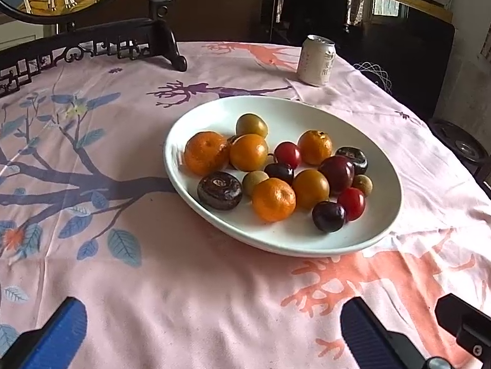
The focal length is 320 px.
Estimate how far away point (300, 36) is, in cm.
110.1
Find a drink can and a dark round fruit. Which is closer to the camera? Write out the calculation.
Drink can: at (316, 62), depth: about 51.2 cm
Dark round fruit: at (219, 190), depth: about 27.8 cm
Compare the depths: 27.8 < 51.2
Closer: dark round fruit
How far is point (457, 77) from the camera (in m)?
1.147
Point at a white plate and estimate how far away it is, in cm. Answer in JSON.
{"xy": [293, 236], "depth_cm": 27.3}
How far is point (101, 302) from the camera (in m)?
0.220
